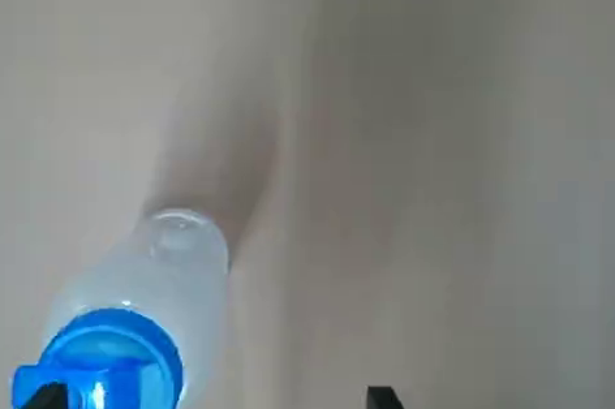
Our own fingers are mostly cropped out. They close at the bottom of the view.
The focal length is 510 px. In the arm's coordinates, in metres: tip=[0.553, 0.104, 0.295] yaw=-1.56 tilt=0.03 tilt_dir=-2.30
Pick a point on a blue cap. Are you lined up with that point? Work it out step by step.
Blue cap: at (116, 360)
Where the gripper would land: (235, 239)
Offset right in the image ≈ -0.046 m
Offset up in the image ≈ -0.012 m
Image right, in the arm's axes = (cos(yaw), sin(yaw)) = (cos(-1.56), sin(-1.56)) = (0.011, -1.000)
Image up, in the arm's axes = (-sin(yaw), cos(yaw)) = (1.000, 0.011)
Move = offset right · image right + offset up · image up = -0.046 · (0.011, -1.000) + (-0.012) · (1.000, 0.011) = (-0.013, 0.046) m
Target = tip + move = (0.553, 0.104) + (-0.013, 0.046) = (0.540, 0.150) m
Length of the move = √((-0.013)² + 0.046²) = 0.048 m
Lined up (within 0.02 m)? 0.048 ≥ 0.02, so no
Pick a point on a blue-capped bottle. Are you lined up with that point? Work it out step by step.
Blue-capped bottle: at (136, 323)
Where the gripper would land: (235, 239)
Offset right in the image ≈ -0.040 m
Offset up in the image ≈ 0.000 m
Image right, in the arm's axes = (cos(yaw), sin(yaw)) = (cos(-1.56), sin(-1.56)) = (0.011, -1.000)
Image up, in the arm's axes = (-sin(yaw), cos(yaw)) = (1.000, 0.011)
Move = offset right · image right + offset up · image up = -0.040 · (0.011, -1.000) + 0.000 · (1.000, 0.011) = (0.000, 0.040) m
Target = tip + move = (0.553, 0.104) + (0.000, 0.040) = (0.553, 0.144) m
Length of the move = √(0.000² + 0.040²) = 0.040 m
Lined up (within 0.02 m)? 0.040 ≥ 0.02, so no
